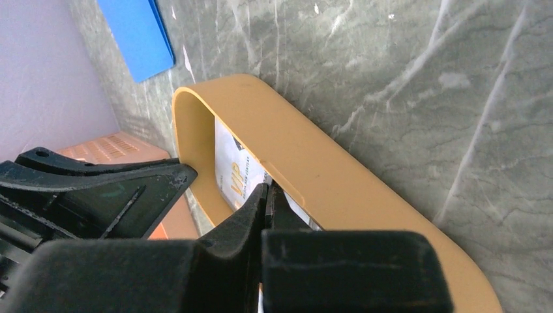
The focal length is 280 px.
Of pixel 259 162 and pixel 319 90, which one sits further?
pixel 319 90

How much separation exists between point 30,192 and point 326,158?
0.613 ft

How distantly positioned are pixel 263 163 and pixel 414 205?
0.215 ft

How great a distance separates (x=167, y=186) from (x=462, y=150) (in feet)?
0.579

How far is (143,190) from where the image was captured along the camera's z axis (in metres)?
0.195

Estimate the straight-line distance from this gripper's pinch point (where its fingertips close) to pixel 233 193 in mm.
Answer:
54

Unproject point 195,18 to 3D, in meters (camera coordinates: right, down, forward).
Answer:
(-0.061, -0.096, 0.198)

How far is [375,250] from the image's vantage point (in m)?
0.033

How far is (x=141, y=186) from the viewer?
0.194m

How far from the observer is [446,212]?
0.108 meters

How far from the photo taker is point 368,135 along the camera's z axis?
0.403 feet

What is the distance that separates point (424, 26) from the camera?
0.296 feet

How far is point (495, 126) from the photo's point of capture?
0.086 meters

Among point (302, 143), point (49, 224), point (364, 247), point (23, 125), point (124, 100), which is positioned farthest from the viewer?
point (23, 125)

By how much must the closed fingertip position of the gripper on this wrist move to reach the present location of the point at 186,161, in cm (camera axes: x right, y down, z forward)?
(-6.2, -1.4, 5.1)

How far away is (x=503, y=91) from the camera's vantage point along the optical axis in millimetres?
81

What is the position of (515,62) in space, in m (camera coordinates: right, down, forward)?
(0.064, -0.025, 0.076)

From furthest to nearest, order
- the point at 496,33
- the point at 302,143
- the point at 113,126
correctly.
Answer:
the point at 113,126
the point at 302,143
the point at 496,33

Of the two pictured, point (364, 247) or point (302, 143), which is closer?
point (364, 247)

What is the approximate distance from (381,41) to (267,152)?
0.197 ft

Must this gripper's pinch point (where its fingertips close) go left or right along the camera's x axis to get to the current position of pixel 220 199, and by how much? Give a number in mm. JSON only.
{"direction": "left", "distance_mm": 40}

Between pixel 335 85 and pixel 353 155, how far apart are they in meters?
0.033

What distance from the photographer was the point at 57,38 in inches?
22.89

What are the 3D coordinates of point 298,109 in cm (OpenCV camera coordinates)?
(0.9, -2.4, 15.1)

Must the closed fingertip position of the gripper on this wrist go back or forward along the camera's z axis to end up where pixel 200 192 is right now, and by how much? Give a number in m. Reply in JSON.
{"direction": "forward", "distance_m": 0.060}

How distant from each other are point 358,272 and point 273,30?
13.5cm
